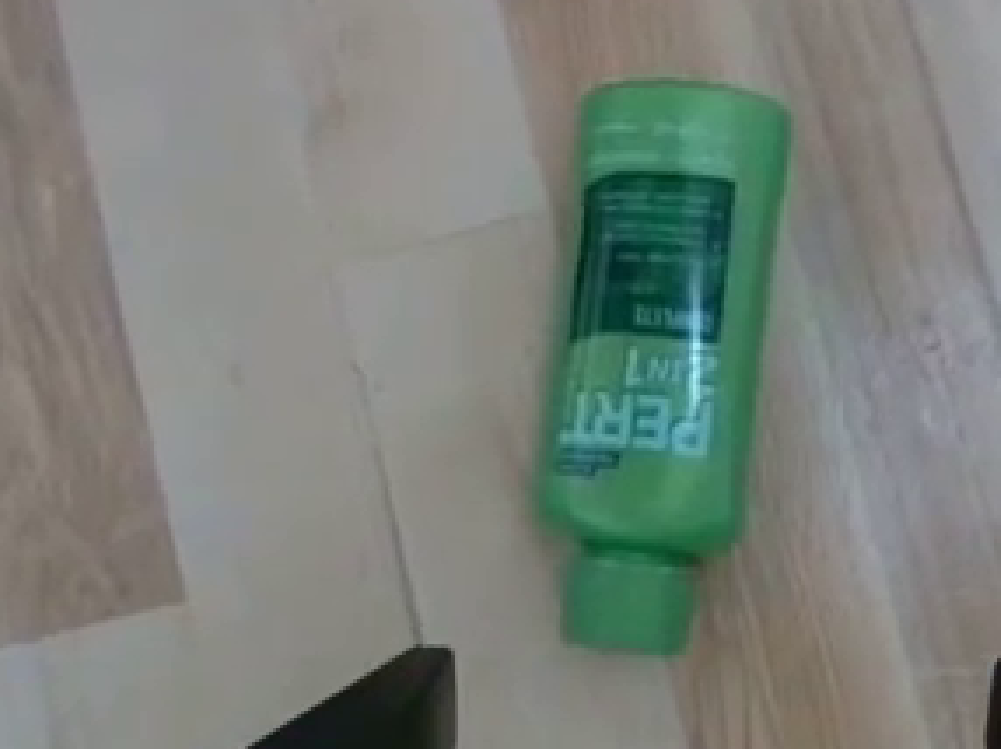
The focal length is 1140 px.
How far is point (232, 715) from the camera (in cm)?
22.0
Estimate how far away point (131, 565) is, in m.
0.223
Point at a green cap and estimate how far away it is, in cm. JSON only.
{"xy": [628, 600], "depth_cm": 19.4}
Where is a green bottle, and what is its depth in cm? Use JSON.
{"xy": [680, 138], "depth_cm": 19.4}
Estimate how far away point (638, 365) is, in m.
0.192
